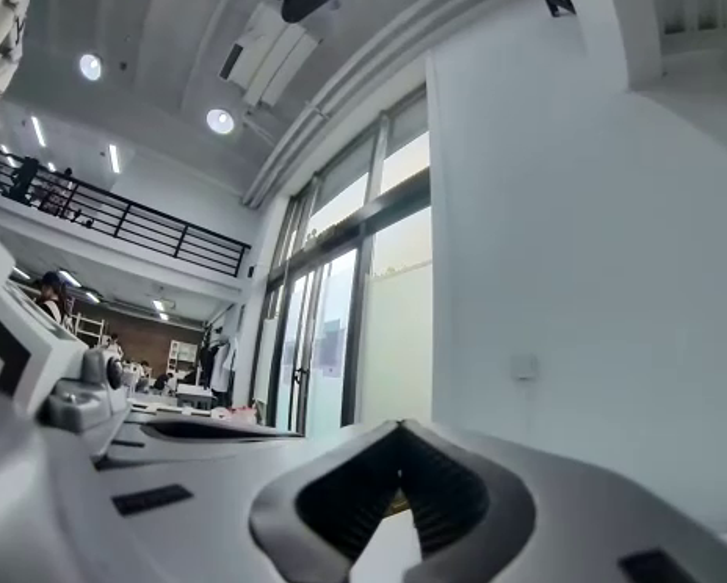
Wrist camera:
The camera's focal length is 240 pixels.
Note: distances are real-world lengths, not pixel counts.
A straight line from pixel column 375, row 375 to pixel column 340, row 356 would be 44 cm long.
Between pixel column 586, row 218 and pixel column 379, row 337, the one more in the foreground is pixel column 586, row 218.
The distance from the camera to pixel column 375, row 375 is 166 cm.
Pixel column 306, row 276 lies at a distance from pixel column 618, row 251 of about 290 cm.
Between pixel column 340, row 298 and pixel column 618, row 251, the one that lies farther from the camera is pixel column 340, row 298.
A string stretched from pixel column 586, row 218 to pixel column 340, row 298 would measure 198 cm.
